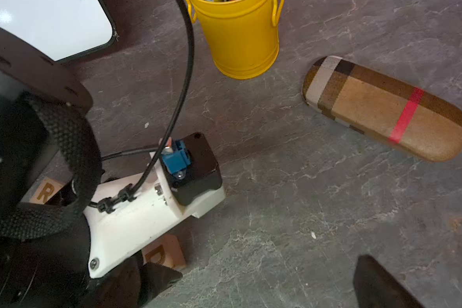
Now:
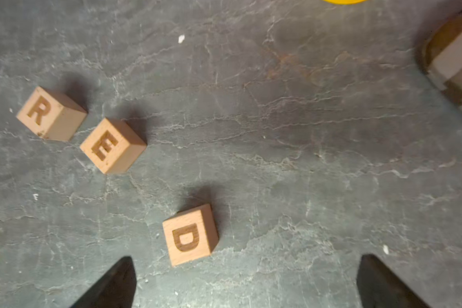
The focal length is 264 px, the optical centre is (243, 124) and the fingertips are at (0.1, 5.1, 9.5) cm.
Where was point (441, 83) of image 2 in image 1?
[317, 108]
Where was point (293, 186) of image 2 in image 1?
[237, 205]
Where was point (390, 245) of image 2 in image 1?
[316, 231]
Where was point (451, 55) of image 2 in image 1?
[313, 89]
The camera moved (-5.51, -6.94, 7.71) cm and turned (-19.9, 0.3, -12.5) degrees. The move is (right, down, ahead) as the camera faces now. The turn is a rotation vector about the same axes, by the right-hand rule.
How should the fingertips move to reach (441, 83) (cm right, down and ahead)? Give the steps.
Same point in image 1: (317, 108)
Lens distortion: small
With the camera's turn undone = (317, 108) rotated by (19.9, -0.3, 12.5) degrees = (333, 29)
Disparity in x = 333 - 441 = -108 px
Pixels from centre = 333 - 243 = 90 px
Depth = (focal length * move right - pixels from centre * move ahead) / disparity = (264 * (-5.51) - 90 * 7.71) / (-108) = (-1454.64 - 693.9) / (-108) = -2148.54 / (-108) = 19.9 cm
Right of the camera ≈ 14.9 cm
Down from the camera ≈ -2.8 cm
Offset = (right, down, depth) - fingertips = (14.9, -2.8, 19.9) - (0.1, 5.1, 9.5) = (14.8, -7.9, 10.4) cm
Between the fingers? no
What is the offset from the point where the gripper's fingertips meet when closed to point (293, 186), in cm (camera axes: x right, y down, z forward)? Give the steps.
Same point in image 1: (237, 205)
Lens distortion: small
With the camera's turn undone = (237, 205) rotated by (19.9, -0.3, 12.5) degrees = (229, 108)
Disparity in y = 108 - 186 = -78 px
Pixels from centre = 108 - 124 = -16 px
Depth = (focal length * move down - pixels from centre * move ahead) / disparity = (264 * (-6.94) - (-16) * 7.71) / (-78) = (-1832.16 - (-123.36)) / (-78) = -1708.8 / (-78) = 21.9 cm
Right of the camera ≈ 4.2 cm
Down from the camera ≈ 4.8 cm
Offset = (right, down, depth) - fingertips = (4.2, 4.8, 21.9) - (0.1, 5.1, 9.5) = (4.1, -0.3, 12.4) cm
Between the fingers? no
